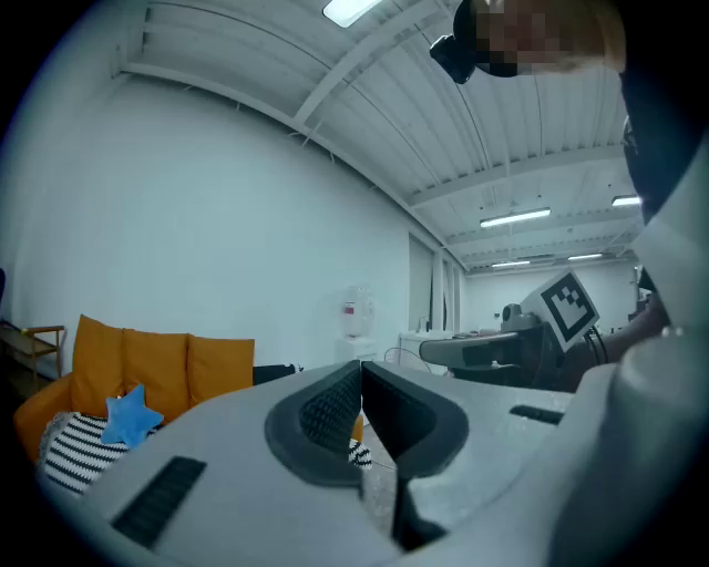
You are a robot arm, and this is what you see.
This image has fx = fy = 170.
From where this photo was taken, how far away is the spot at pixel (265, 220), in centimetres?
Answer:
111.5
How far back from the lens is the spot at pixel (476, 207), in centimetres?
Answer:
242.6
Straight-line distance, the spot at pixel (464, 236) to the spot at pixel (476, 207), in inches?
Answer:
45.6
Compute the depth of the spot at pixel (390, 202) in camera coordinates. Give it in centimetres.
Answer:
236.8
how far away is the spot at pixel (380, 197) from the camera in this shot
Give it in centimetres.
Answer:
219.0
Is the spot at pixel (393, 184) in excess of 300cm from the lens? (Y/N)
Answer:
N
